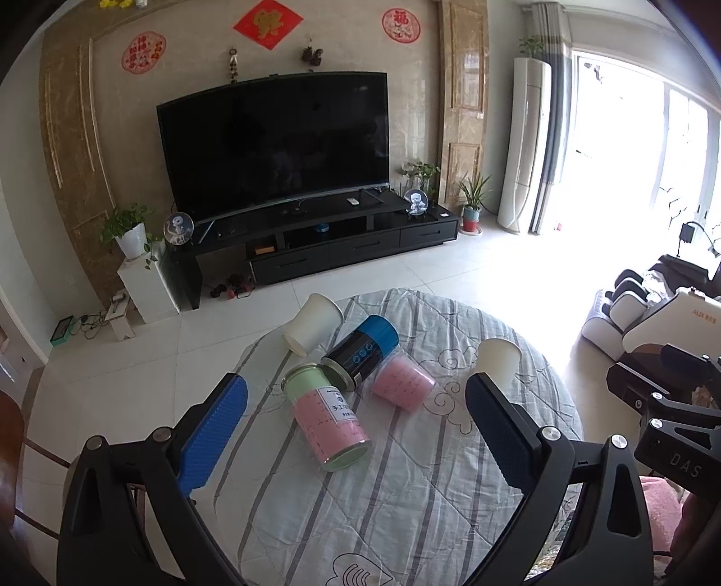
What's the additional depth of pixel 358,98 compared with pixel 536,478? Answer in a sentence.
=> Depth-wise, pixel 358,98 exceeds pixel 536,478 by 137 centimetres.
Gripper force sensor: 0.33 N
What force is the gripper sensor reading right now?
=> 0.33 N
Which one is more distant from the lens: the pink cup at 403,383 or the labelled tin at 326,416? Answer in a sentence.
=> Of the pink cup at 403,383 and the labelled tin at 326,416, the more distant from the viewpoint is the pink cup.
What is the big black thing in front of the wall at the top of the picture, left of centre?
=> a large television
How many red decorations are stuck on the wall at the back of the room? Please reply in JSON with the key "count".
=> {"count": 3}
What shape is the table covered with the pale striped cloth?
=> The table looks round.
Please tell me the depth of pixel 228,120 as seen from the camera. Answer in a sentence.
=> In this image, the depth of pixel 228,120 is roughly 123 centimetres.
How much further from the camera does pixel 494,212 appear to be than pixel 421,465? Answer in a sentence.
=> The depth gap between pixel 421,465 and the farther pixel 494,212 is 230 centimetres.
